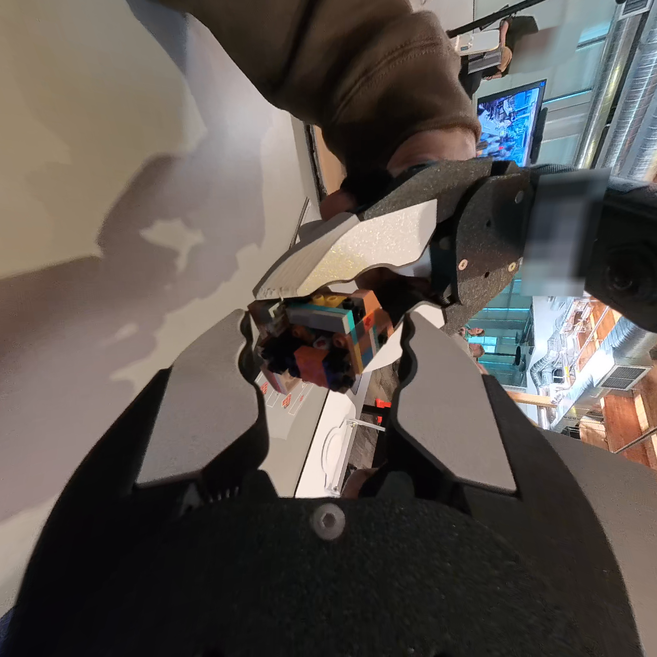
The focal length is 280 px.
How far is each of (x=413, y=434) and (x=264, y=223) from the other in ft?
1.108

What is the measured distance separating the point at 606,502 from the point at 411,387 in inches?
25.72

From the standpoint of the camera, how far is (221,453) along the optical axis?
6.4 cm

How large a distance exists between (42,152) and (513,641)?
0.940 ft

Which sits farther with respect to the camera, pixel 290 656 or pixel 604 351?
pixel 604 351

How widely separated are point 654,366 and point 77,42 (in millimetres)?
5402

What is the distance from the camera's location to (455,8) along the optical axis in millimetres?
4106

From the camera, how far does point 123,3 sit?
0.204 m

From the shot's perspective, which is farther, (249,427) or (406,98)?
(406,98)

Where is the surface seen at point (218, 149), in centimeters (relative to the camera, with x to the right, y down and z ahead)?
(-11.3, -18.4, 28.2)

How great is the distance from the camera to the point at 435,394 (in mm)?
82

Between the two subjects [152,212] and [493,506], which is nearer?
[493,506]

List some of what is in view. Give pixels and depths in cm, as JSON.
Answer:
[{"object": "assembly", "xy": [320, 341], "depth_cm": 11.9}]

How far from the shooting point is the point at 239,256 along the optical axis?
0.316 metres

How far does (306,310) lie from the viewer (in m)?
0.116

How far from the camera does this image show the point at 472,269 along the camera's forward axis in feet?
0.495

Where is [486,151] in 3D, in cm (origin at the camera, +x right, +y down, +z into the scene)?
(285.7, -320.4, 498.7)

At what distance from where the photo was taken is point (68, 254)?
0.604 ft
